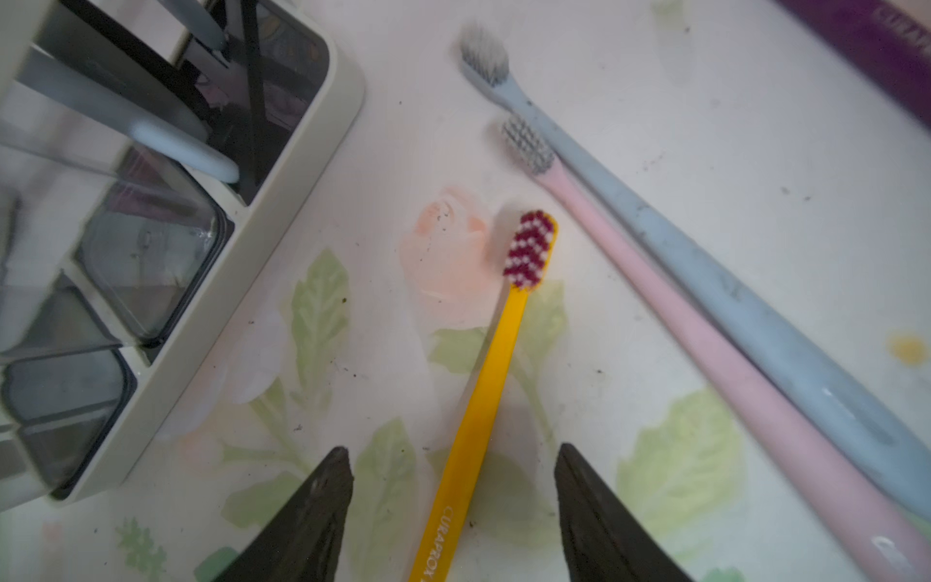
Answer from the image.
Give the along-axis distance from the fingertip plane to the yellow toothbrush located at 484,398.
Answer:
21 mm.
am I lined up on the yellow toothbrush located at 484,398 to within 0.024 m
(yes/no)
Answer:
Yes.
